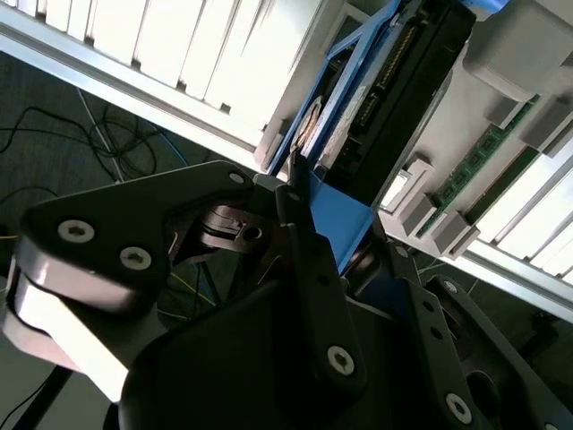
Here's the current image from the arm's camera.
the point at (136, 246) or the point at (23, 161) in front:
the point at (136, 246)
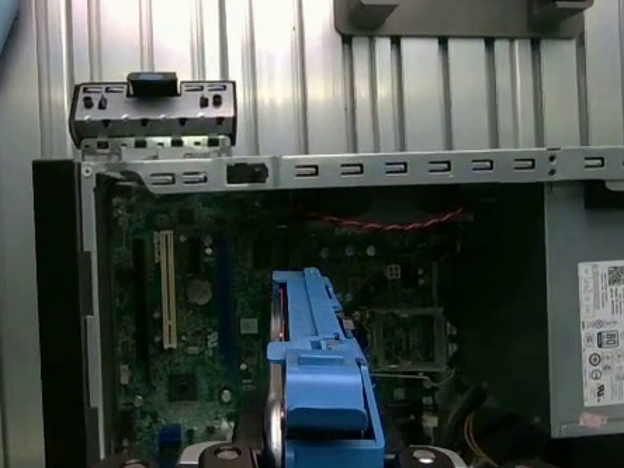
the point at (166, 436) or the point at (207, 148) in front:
the point at (207, 148)
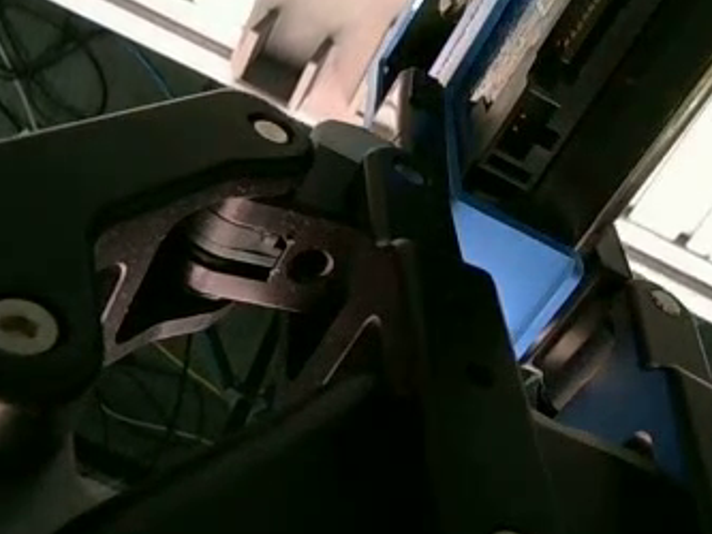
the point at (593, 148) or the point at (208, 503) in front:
the point at (208, 503)
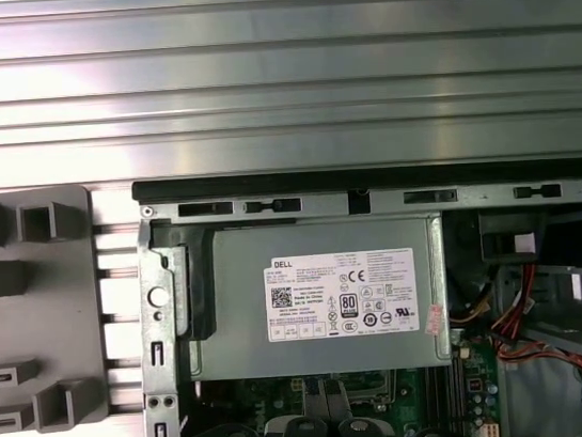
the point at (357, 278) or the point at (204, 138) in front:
the point at (357, 278)
